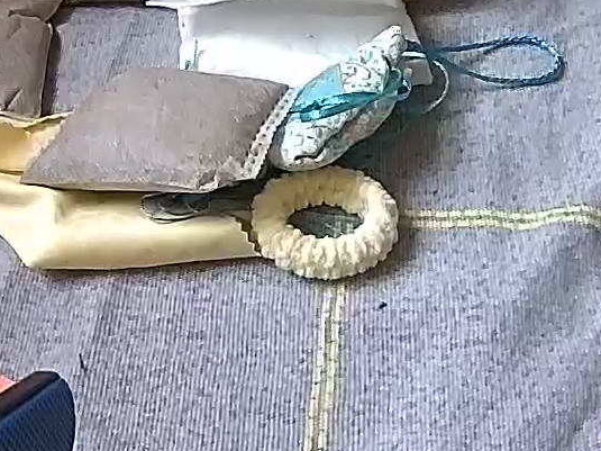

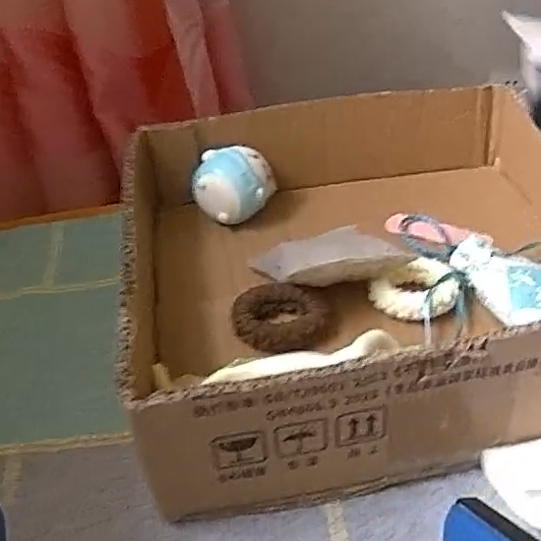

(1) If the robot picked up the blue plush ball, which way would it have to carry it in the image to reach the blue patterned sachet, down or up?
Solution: down
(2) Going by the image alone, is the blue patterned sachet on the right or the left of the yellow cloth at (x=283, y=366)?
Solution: right
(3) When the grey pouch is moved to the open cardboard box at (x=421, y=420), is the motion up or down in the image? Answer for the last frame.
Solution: down
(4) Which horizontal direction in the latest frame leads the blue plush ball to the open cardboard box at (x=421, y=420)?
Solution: right
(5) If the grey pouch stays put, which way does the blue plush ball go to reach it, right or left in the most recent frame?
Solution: right
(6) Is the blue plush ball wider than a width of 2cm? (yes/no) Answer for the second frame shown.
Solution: yes
